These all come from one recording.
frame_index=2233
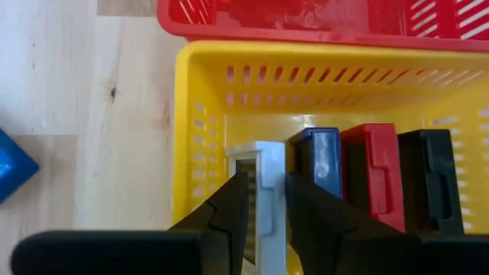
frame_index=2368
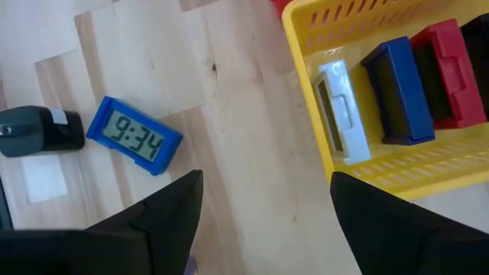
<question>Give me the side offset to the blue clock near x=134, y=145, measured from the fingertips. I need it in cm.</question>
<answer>left: 9.3 cm</answer>
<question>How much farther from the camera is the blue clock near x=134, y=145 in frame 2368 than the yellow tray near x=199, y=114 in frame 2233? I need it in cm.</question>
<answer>7.9 cm</answer>
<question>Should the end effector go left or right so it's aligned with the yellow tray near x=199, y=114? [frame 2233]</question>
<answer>left</answer>
